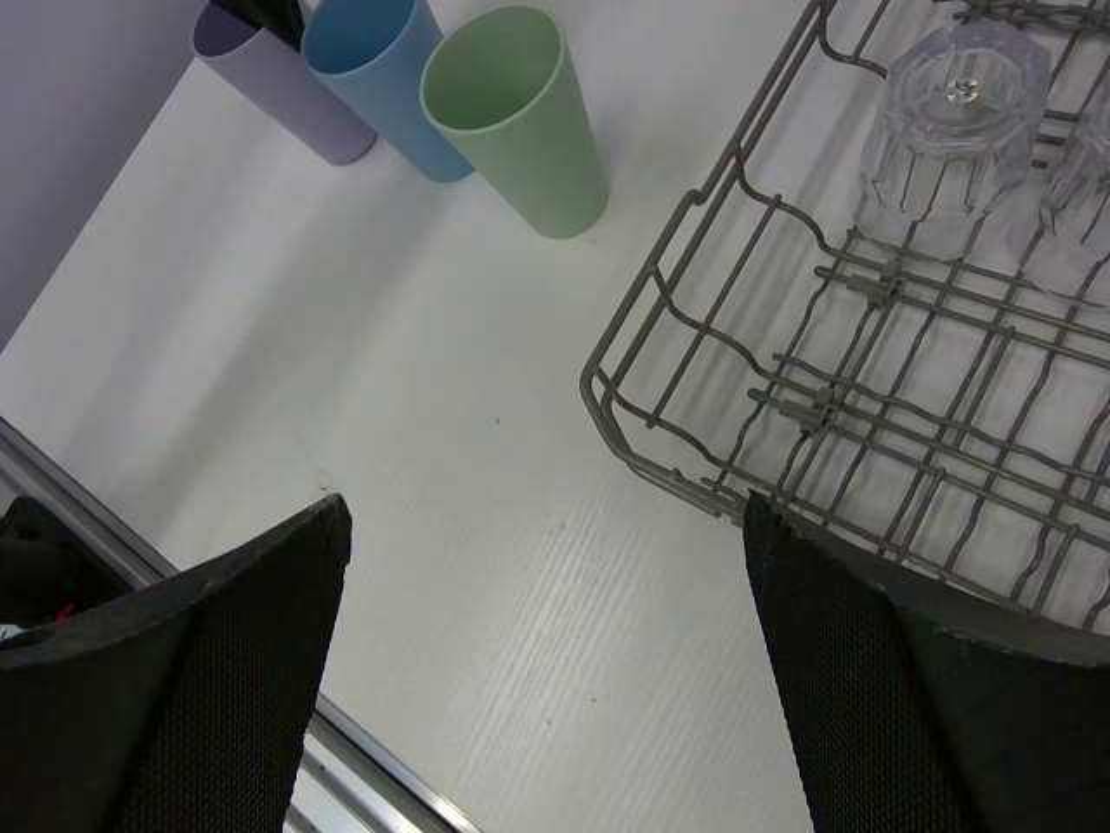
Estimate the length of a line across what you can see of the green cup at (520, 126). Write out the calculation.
Real size ≈ 7.8 cm
Edge pixels: (453, 147), (585, 107)
Apparent size = √((585 − 453)² + (147 − 107)²) = 138 px
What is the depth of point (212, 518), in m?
0.50
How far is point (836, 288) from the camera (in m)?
0.39
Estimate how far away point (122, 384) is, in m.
0.59
